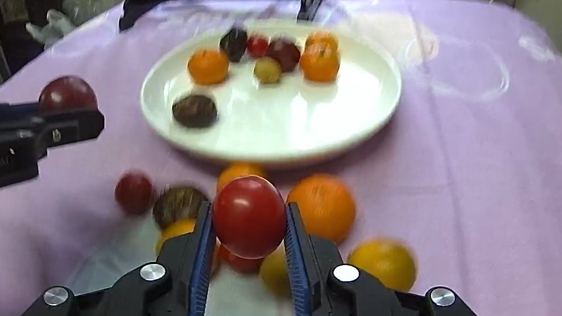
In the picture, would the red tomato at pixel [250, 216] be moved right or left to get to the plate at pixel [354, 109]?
right

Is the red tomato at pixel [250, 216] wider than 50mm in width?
no

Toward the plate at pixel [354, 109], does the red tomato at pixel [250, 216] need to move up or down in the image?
up

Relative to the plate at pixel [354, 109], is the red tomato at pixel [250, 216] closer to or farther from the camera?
closer

